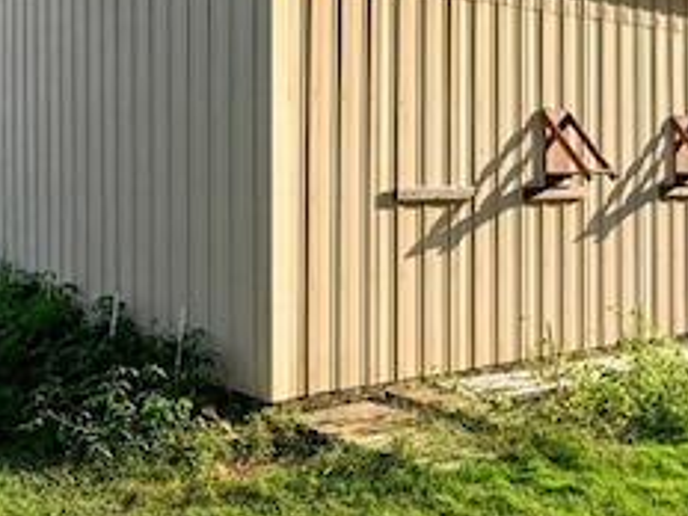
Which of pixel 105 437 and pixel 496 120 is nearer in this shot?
pixel 105 437

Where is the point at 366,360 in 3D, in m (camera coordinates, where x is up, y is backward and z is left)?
(-0.58, -5.47, -0.10)

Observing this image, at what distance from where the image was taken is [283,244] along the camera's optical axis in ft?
16.3

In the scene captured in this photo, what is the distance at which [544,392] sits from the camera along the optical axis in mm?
5657

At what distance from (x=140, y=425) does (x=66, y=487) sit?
62 centimetres

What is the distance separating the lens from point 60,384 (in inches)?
212

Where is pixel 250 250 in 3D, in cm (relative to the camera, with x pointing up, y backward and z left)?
(5, -504, 53)

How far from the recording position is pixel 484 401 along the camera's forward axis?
5350mm

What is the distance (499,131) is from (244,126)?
192cm

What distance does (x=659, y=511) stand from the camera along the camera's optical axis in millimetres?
4091

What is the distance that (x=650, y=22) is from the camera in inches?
284

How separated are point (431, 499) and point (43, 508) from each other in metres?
1.64

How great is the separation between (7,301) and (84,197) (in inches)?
41.2

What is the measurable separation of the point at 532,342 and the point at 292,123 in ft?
8.16

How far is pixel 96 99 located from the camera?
633cm

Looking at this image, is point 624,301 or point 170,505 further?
point 624,301

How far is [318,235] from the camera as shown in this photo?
16.8 feet

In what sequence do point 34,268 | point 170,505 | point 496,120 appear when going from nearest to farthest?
1. point 170,505
2. point 496,120
3. point 34,268

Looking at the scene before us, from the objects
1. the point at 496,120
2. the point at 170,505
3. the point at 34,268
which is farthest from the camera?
the point at 34,268

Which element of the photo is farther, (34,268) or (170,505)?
(34,268)

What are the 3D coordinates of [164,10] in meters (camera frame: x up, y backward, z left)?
(1.58, -5.60, 1.15)

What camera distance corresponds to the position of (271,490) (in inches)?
161

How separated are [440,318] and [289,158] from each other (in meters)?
1.54
